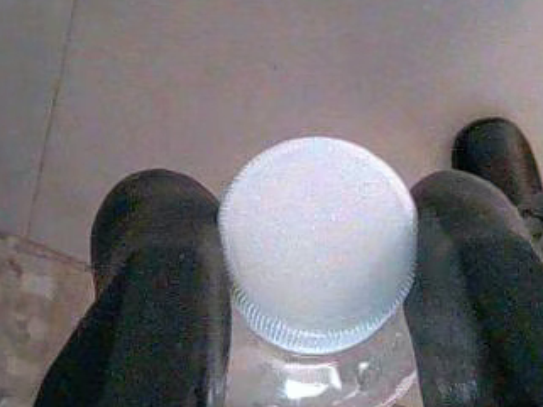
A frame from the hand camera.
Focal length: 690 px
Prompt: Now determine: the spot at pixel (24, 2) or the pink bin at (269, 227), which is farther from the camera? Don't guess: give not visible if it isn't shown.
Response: not visible

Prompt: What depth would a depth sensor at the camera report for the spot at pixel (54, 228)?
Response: About 70.1 cm from the camera.

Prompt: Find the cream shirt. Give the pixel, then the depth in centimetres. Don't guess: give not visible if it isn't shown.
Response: not visible

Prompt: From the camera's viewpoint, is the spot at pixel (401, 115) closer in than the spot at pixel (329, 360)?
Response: No

